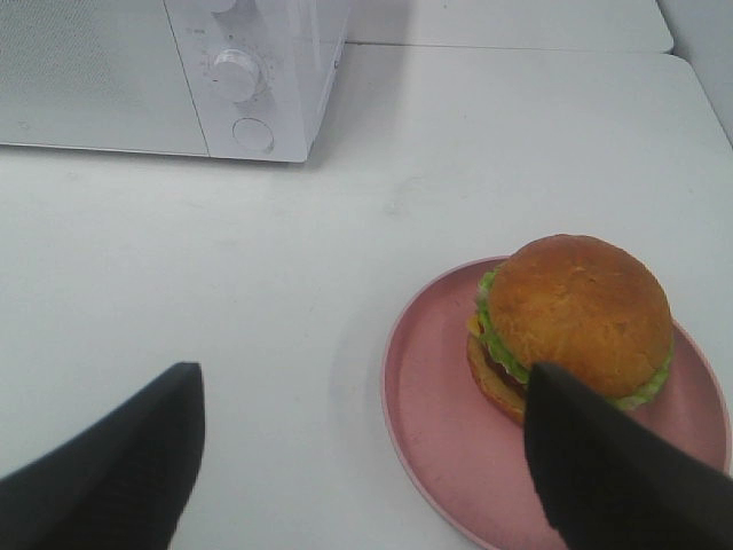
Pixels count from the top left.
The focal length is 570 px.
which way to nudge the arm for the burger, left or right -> right
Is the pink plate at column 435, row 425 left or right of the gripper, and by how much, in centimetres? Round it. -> 5 cm to the right
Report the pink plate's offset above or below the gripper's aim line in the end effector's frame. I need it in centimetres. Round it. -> 16 cm down
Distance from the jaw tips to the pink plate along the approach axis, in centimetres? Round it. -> 20 cm
